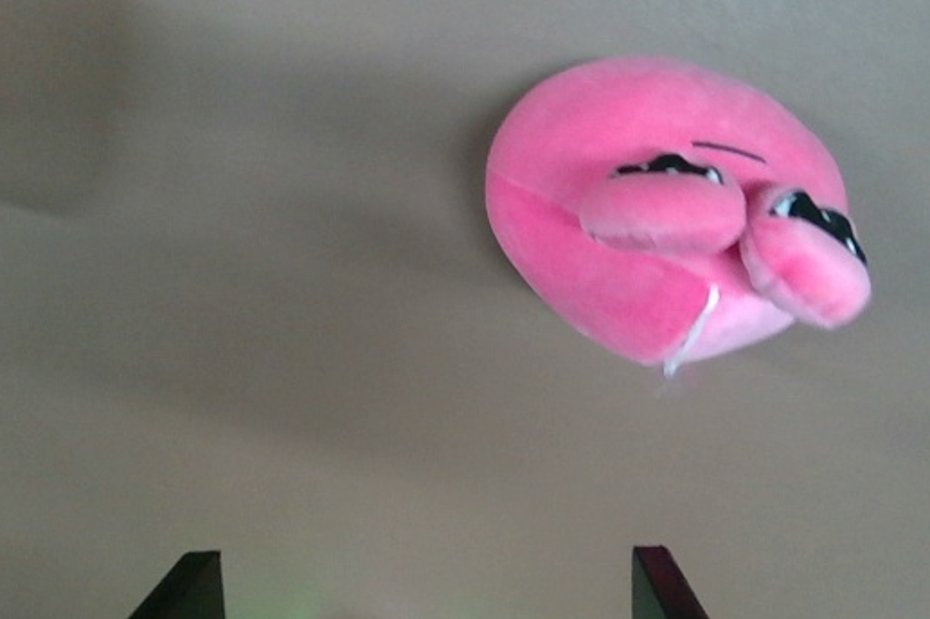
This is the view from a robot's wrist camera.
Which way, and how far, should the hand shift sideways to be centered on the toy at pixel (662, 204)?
right 79 mm

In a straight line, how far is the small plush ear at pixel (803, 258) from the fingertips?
around 178 mm

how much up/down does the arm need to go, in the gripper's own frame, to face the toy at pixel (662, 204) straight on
up 86 mm

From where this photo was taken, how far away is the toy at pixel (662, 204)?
around 249 mm

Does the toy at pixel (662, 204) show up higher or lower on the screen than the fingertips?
higher

